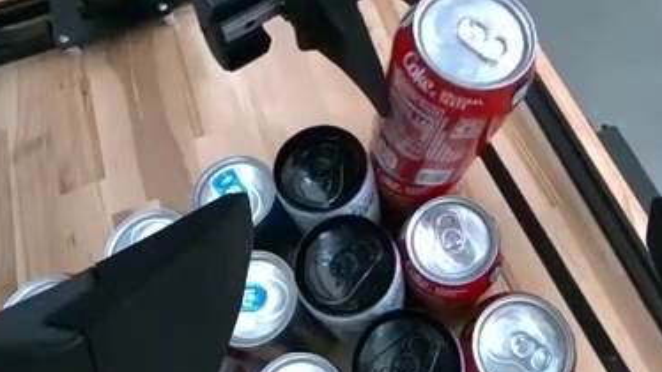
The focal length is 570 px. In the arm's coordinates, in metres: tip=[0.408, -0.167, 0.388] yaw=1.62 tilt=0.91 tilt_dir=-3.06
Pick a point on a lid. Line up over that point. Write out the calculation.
Lid: at (406, 355)
Where the gripper would land: (452, 369)
Error right in the image ≈ -0.022 m
Error up in the image ≈ 0.007 m
Image right, in the arm's axes = (cos(yaw), sin(yaw)) = (cos(1.62), sin(1.62)) = (-0.049, 0.999)
Image up, in the arm's axes = (-sin(yaw), cos(yaw)) = (-0.999, -0.049)
Move = error right · image right + error up · image up = -0.022 · (-0.049, 0.999) + 0.007 · (-0.999, -0.049) = (-0.006, -0.022) m
Goal = tip + move = (0.408, -0.167) + (-0.006, -0.022) = (0.402, -0.189) m
Distance to move = √((-0.006)² + (-0.022)²) = 0.023 m
Lined up already (within 0.02 m)? 0.023 ≥ 0.02, so no
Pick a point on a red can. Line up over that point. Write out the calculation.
Red can: at (448, 236)
Where the gripper would land: (452, 369)
Error right in the image ≈ 0.001 m
Error up in the image ≈ 0.078 m
Image right, in the arm's axes = (cos(yaw), sin(yaw)) = (cos(1.62), sin(1.62)) = (-0.049, 0.999)
Image up, in the arm's axes = (-sin(yaw), cos(yaw)) = (-0.999, -0.049)
Move = error right · image right + error up · image up = 0.001 · (-0.049, 0.999) + 0.078 · (-0.999, -0.049) = (-0.078, -0.003) m
Goal = tip + move = (0.408, -0.167) + (-0.078, -0.003) = (0.330, -0.170) m
Distance to move = √((-0.078)² + (-0.003)²) = 0.078 m
Lined up already (within 0.02 m)? 0.078 ≥ 0.02, so no
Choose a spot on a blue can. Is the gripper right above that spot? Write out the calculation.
Blue can: at (236, 174)
Where the gripper would land: (452, 369)
Error right in the image ≈ -0.128 m
Error up in the image ≈ 0.113 m
Image right, in the arm's axes = (cos(yaw), sin(yaw)) = (cos(1.62), sin(1.62)) = (-0.049, 0.999)
Image up, in the arm's axes = (-sin(yaw), cos(yaw)) = (-0.999, -0.049)
Move = error right · image right + error up · image up = -0.128 · (-0.049, 0.999) + 0.113 · (-0.999, -0.049) = (-0.107, -0.133) m
Goal = tip + move = (0.408, -0.167) + (-0.107, -0.133) = (0.301, -0.300) m
Distance to move = √((-0.107)² + (-0.133)²) = 0.171 m
Lined up (within 0.02 m)? 0.171 ≥ 0.02, so no
